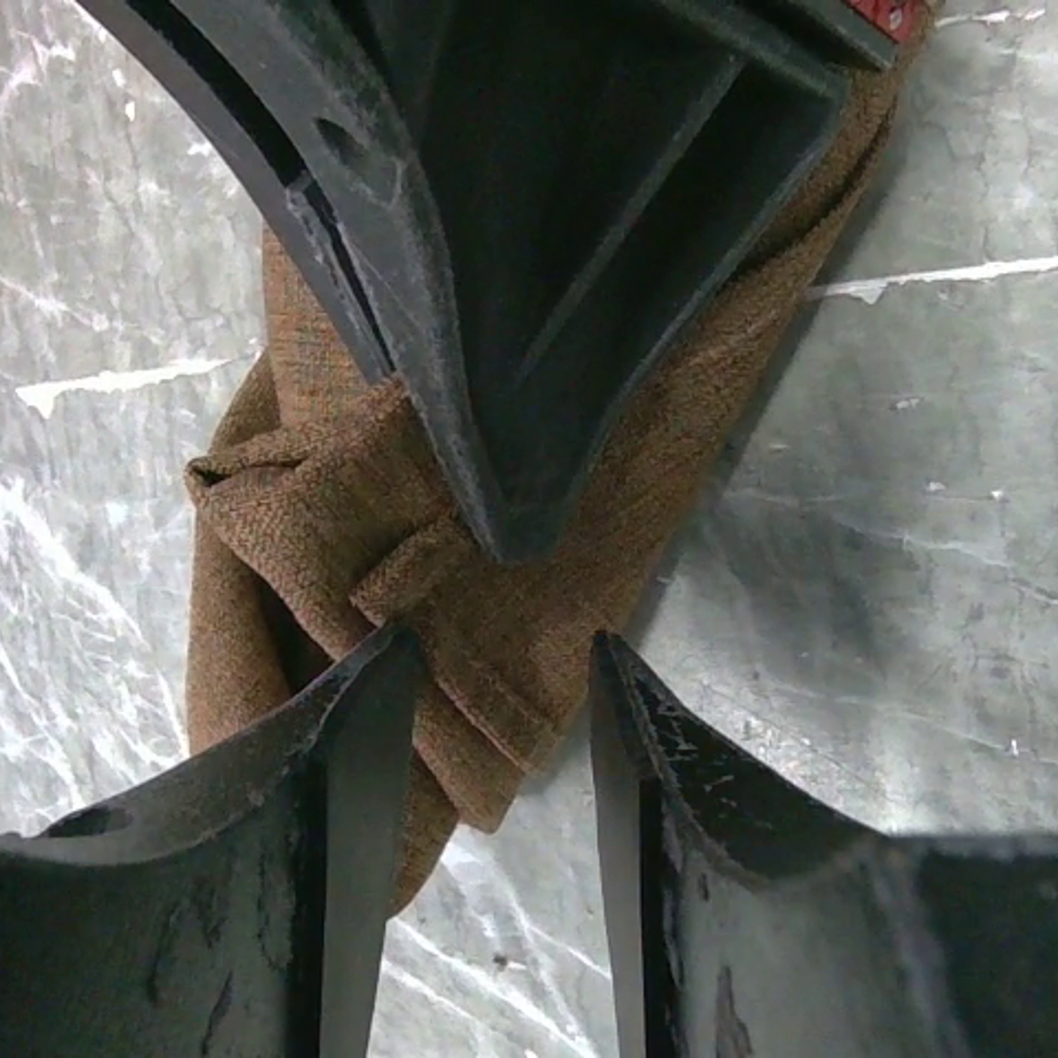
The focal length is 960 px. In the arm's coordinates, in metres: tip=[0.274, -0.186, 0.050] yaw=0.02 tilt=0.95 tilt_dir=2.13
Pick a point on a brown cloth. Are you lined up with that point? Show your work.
Brown cloth: pixel (336, 545)
Going straight down, the gripper lands at: (558, 629)
Error right in the image ≈ -0.014 m
Error up in the image ≈ 0.017 m
Image right, in the arm's axes = (cos(yaw), sin(yaw)) = (cos(0.02), sin(0.02)) = (1.000, 0.020)
Image up, in the arm's axes = (-sin(yaw), cos(yaw)) = (-0.020, 1.000)
Move = error right × image right + error up × image up = -0.014 × (1.000, 0.020) + 0.017 × (-0.020, 1.000) = (-0.014, 0.017) m
Target = tip + move = (0.274, -0.186) + (-0.014, 0.017) = (0.260, -0.169) m
Distance to move = √((-0.014)² + 0.017²) = 0.022 m
Lined up (within 0.02 m)? 0.022 ≥ 0.02, so no
